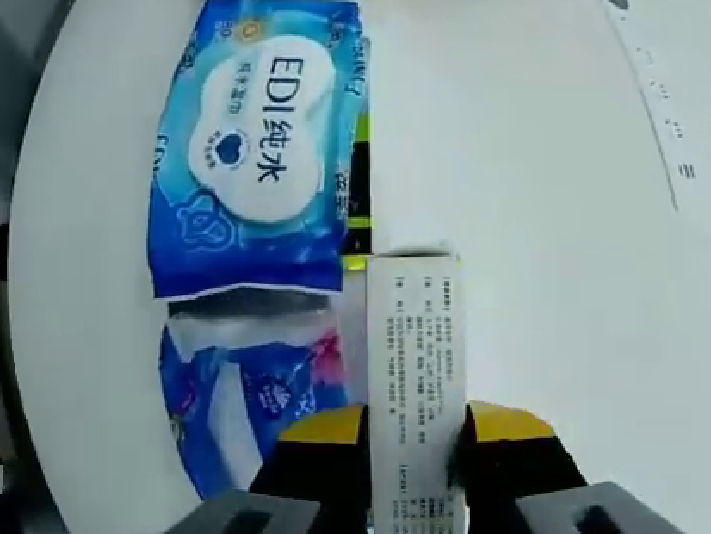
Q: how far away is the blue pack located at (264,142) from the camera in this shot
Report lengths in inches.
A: 6.8 in.
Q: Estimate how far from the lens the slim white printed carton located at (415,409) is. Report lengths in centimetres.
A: 9.3 cm.
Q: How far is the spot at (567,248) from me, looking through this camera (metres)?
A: 0.205 m.
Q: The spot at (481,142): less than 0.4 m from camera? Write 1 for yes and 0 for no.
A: 1
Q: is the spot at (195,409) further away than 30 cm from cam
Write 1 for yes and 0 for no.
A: 0
